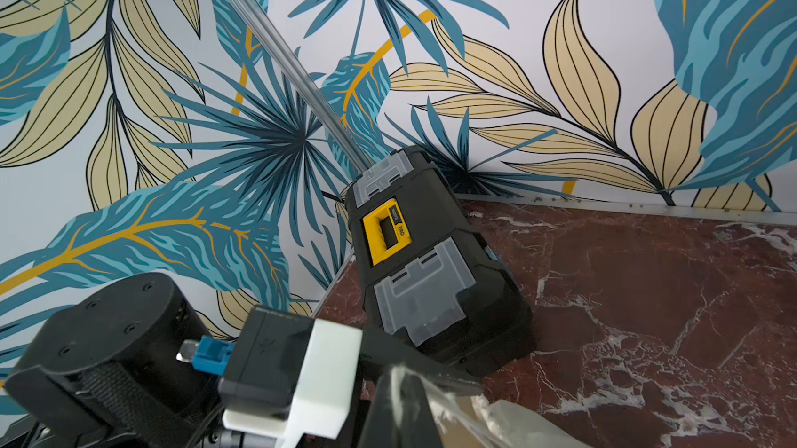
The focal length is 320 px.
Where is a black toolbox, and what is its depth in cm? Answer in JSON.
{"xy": [441, 290], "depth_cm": 39.7}
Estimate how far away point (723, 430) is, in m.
0.335
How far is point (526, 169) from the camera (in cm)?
62.4
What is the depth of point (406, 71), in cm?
59.7
